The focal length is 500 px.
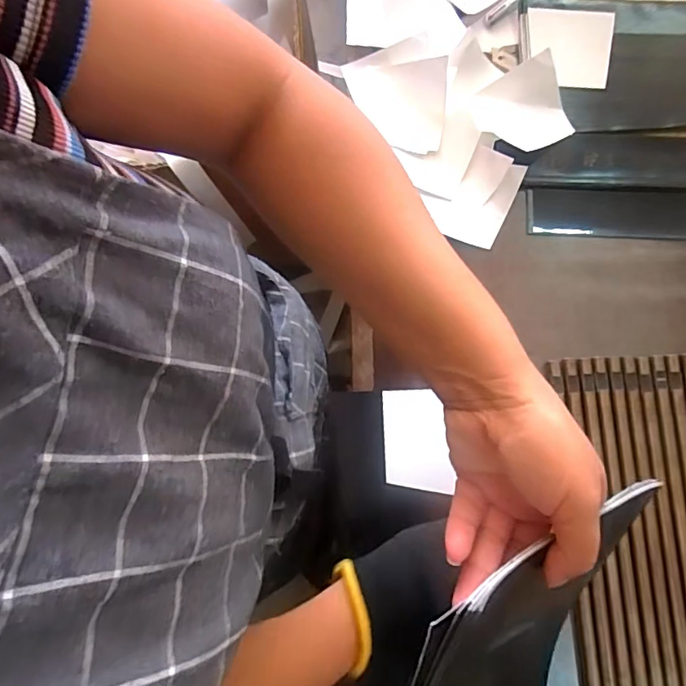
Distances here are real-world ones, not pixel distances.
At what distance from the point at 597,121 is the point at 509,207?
137mm

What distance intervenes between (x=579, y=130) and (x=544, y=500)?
1.364ft

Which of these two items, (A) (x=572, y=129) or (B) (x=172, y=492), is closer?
(B) (x=172, y=492)

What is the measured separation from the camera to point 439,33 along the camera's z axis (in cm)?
49.6

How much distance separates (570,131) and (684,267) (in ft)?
0.589

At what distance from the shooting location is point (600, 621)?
42.9 centimetres

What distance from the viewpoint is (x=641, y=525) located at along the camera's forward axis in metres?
0.439

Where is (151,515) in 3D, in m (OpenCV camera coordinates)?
(-0.069, 0.061, 0.202)

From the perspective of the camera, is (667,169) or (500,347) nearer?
(500,347)

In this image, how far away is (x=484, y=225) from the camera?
1.615ft

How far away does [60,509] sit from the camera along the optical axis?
179mm

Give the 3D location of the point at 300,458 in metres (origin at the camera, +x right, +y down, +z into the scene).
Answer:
(-0.028, 0.080, 0.386)

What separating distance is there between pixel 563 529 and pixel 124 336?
21.0 centimetres

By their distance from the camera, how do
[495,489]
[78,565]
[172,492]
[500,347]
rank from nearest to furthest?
[78,565], [172,492], [500,347], [495,489]

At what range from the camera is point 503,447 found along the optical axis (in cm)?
24.4

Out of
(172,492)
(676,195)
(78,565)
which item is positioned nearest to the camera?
(78,565)

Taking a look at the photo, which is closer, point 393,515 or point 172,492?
point 172,492

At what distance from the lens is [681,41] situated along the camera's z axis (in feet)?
1.612

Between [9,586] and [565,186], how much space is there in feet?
1.687

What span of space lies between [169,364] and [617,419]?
40.6cm

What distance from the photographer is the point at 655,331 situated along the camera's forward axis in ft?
1.502

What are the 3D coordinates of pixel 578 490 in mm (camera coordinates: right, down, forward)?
(110, 66, 232)

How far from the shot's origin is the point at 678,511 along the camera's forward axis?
437mm
